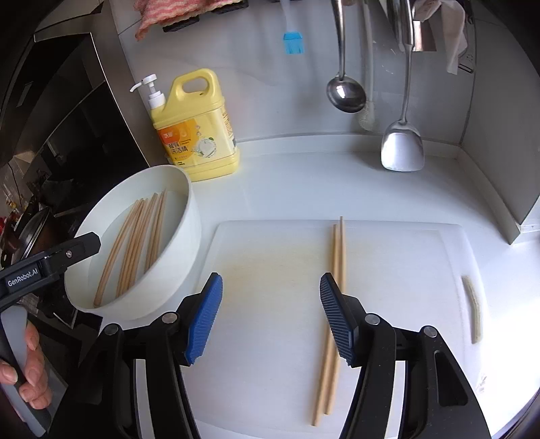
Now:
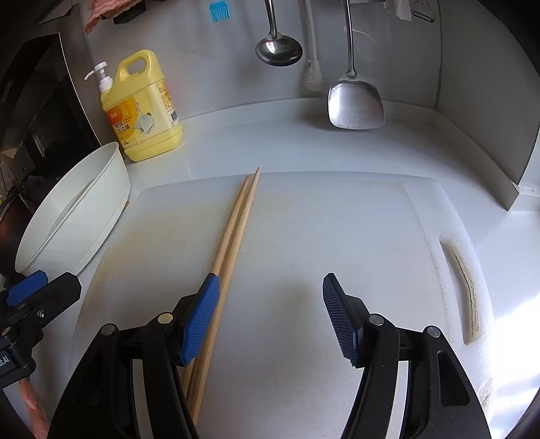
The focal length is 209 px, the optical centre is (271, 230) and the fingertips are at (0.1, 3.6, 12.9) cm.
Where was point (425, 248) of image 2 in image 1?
[452, 283]
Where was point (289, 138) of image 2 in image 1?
[349, 178]
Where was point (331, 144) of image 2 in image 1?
[384, 187]
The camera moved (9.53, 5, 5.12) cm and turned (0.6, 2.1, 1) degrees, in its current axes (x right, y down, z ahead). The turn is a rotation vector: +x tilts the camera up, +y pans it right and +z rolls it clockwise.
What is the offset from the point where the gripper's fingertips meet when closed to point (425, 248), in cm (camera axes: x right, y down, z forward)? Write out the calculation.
In image 1: (452, 283)
Lens distortion: too large to triangulate
Estimated depth ≈ 13.6 cm
Right of the camera ≈ 12.6 cm
Down from the camera ≈ 1.5 cm
Offset = (right, down, depth) - fingertips = (12.6, 1.5, 13.6) - (0.1, 3.6, 12.9) = (12.5, -2.1, 0.7) cm
Is that point where the fingertips would close? no
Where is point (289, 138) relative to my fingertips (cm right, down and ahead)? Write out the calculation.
In image 1: (349, 178)
Lens distortion: too large to triangulate
Estimated depth ≈ 29.7 cm
Right of the camera ≈ 2.8 cm
Down from the camera ≈ -14.0 cm
Offset = (right, down, depth) - fingertips = (2.8, -14.0, 29.7) - (0.1, 3.6, 12.9) = (2.7, -17.6, 16.8) cm
Is that point where the fingertips would close? no
